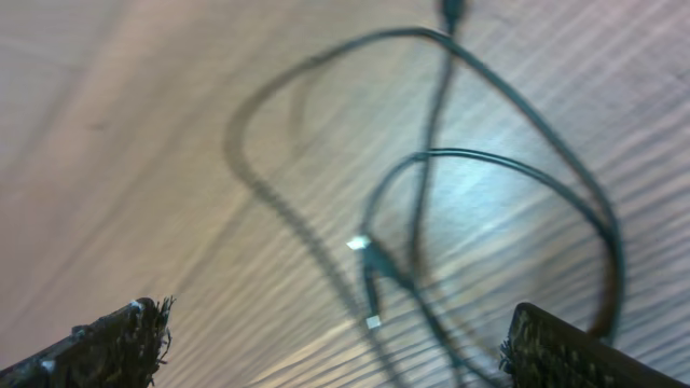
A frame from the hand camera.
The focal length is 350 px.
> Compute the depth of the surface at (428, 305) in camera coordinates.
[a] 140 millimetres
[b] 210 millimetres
[b]
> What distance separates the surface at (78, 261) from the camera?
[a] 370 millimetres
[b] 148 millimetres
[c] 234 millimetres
[a]
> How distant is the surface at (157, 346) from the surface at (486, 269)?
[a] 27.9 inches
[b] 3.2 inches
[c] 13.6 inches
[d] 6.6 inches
[d]
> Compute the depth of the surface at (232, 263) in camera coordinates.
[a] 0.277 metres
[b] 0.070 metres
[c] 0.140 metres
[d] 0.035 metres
[a]
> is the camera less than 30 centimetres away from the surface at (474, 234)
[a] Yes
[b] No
[a]
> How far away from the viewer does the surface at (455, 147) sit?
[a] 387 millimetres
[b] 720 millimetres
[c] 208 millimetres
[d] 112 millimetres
[c]
